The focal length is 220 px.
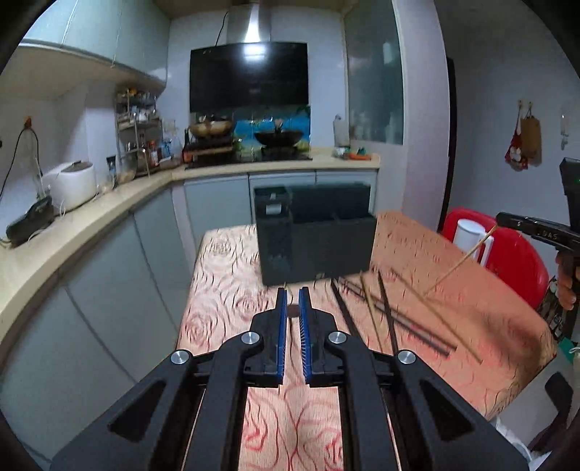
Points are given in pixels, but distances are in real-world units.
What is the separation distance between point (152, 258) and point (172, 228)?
31.1 centimetres

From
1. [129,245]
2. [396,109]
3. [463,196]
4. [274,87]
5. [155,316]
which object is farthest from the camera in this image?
[463,196]

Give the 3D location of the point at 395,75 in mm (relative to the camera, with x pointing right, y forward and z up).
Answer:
(544, 818, 848)

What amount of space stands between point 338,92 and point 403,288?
5.455 ft

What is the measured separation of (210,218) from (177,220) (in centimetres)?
20.7

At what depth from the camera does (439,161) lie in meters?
0.94

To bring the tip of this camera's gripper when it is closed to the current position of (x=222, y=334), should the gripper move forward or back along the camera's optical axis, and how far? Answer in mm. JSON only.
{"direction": "forward", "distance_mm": 161}

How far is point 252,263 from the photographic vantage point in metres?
0.46

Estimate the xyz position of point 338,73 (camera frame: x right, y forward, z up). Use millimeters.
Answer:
(386, 1372, 1315)

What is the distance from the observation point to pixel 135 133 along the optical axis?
1.03m

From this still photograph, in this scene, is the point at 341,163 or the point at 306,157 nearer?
the point at 341,163

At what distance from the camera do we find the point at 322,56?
4.238 feet

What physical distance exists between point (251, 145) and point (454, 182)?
2113 millimetres

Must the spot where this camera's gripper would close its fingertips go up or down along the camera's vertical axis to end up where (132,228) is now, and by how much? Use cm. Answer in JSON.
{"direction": "up", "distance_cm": 7.9}

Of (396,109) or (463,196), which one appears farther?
(463,196)

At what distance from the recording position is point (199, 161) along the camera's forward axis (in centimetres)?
132.0

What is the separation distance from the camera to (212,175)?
3.634 ft

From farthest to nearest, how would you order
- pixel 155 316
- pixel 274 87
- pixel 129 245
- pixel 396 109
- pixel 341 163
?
pixel 274 87 → pixel 341 163 → pixel 396 109 → pixel 155 316 → pixel 129 245

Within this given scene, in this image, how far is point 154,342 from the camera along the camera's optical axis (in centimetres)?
72.6

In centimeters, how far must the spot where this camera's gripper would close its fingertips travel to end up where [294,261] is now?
24.4

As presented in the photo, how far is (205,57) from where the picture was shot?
1085 mm

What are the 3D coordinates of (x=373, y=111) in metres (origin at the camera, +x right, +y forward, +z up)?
(0.521, 1.142, 0.796)

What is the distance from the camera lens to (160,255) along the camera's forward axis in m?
0.93

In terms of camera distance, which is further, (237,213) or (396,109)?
(237,213)

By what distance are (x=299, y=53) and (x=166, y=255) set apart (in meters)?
1.57

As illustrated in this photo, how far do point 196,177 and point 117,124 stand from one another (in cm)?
68.4

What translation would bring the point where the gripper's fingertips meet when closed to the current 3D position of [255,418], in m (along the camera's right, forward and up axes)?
(-0.036, 0.050, -0.155)
